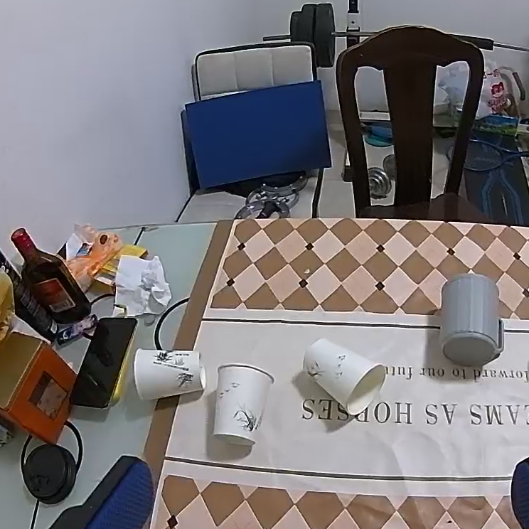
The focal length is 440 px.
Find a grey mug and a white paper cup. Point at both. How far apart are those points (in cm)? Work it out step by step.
Grey mug: pixel (471, 319), depth ~ 57.7 cm
White paper cup: pixel (243, 402), depth ~ 54.6 cm
Difference in the image plane ~ 32.1 cm
Depth difference = 57.7 - 54.6 = 3.1 cm
Distance = sqrt(difference in the image plane**2 + depth difference**2) = sqrt(32.1**2 + 3.1**2) = 32.2 cm
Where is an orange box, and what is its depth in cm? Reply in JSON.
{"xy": [32, 387], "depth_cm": 52.7}
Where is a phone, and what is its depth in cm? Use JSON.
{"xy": [107, 362], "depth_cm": 64.6}
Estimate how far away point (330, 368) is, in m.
0.569
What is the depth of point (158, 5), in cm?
96.8
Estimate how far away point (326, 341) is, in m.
0.605
